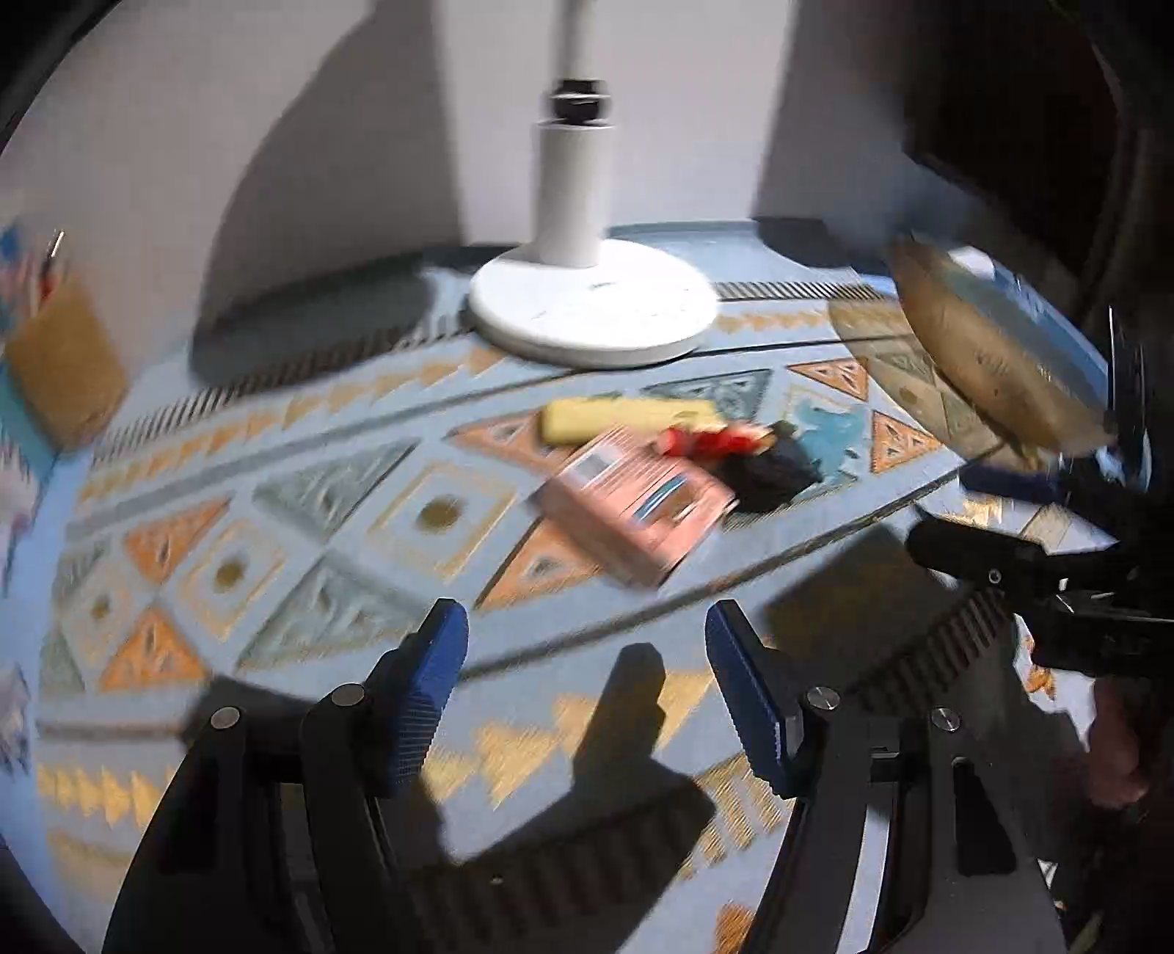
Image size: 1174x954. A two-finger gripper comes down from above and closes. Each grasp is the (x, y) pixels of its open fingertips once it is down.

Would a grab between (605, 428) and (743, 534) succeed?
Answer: Yes

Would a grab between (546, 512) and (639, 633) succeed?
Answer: No

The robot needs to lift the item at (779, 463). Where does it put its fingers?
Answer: [[553, 447], [754, 539]]

